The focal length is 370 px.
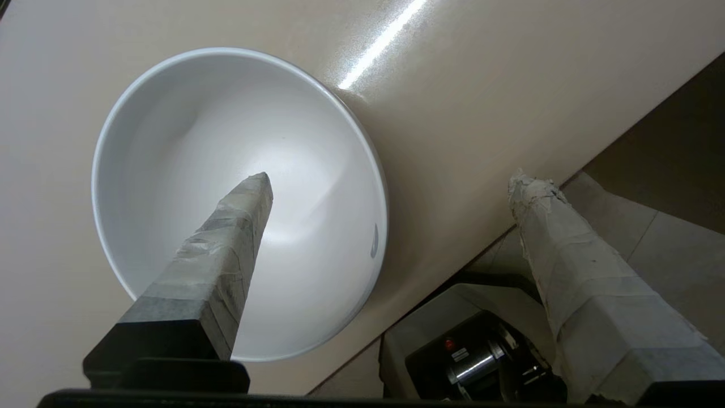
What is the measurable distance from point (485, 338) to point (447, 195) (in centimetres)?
82.3

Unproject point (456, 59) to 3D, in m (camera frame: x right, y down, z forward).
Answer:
(0.049, -0.079, 0.194)

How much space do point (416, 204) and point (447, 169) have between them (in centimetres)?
3.0

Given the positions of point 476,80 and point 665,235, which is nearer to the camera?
point 476,80

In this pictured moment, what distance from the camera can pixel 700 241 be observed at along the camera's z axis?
1.00 meters

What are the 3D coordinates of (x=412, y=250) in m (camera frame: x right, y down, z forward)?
(0.030, 0.027, 0.227)

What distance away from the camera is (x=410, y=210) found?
0.770ft

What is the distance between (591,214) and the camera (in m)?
1.03

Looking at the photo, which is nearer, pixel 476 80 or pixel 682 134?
pixel 476 80

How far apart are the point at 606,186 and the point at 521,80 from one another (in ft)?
3.10

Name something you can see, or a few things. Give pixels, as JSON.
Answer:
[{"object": "dish", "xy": [198, 141]}]

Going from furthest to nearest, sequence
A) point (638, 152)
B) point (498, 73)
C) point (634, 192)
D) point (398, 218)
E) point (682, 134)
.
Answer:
1. point (634, 192)
2. point (638, 152)
3. point (682, 134)
4. point (398, 218)
5. point (498, 73)

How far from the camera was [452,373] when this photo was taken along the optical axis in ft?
3.16

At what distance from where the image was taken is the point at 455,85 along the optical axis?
0.20 m

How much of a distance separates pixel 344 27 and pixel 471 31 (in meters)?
0.07

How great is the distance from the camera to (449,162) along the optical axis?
21.5 cm

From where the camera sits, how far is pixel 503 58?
0.629ft

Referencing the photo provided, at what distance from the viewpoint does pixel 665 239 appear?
1.02m
